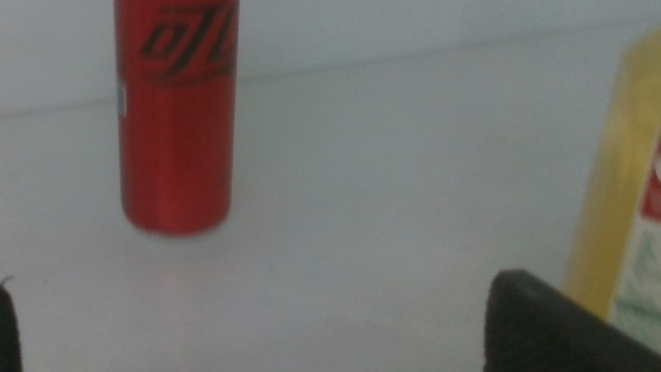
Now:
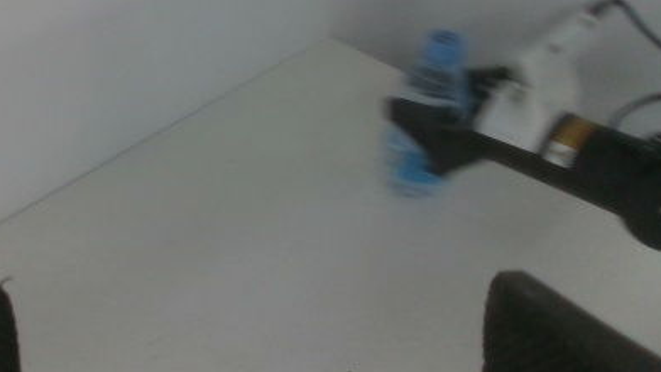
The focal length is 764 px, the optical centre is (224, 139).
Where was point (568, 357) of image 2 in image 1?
on the gripper
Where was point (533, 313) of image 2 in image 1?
on the gripper
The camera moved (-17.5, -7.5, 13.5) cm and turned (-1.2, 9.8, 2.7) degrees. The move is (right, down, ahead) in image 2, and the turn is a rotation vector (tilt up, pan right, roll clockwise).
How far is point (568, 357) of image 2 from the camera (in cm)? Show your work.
Match in image 1: it moves with the camera, so can't triangulate
Estimated depth ≈ 9.2 cm
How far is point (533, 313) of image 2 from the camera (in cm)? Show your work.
Match in image 1: it moves with the camera, so can't triangulate
Estimated depth ≈ 10.2 cm
